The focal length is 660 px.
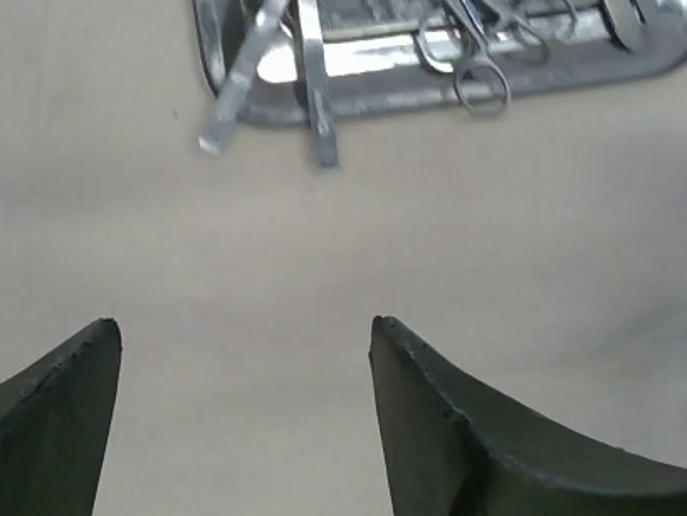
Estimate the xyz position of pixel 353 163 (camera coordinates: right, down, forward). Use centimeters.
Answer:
(0.4, -4.4, 30.8)

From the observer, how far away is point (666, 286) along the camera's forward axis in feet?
1.171

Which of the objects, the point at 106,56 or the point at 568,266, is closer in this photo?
the point at 106,56

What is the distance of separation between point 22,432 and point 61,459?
0.018 metres

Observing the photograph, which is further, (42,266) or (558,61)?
(558,61)

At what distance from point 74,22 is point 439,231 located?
0.194 meters

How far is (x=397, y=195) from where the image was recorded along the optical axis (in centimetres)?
31.6

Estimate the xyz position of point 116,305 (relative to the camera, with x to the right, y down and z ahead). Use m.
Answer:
(-0.105, 0.022, 0.296)

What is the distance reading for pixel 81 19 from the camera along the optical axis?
27.1 centimetres

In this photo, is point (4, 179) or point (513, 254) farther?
point (513, 254)

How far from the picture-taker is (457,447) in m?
0.084

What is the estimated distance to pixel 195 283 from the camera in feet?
0.991

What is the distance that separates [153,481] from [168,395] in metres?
0.043

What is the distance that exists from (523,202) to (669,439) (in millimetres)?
157

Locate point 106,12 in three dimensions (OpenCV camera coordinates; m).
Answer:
(-0.104, -0.108, 0.273)

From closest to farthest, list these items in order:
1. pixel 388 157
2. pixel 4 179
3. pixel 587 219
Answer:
pixel 4 179 < pixel 388 157 < pixel 587 219

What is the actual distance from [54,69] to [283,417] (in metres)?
0.194

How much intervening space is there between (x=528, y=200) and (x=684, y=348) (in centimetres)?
12.2

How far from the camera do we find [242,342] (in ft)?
1.023

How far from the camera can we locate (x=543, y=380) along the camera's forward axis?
1.150 ft

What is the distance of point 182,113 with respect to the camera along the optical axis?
0.943 feet

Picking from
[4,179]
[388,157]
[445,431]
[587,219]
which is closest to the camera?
[445,431]

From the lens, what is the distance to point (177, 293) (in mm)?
301
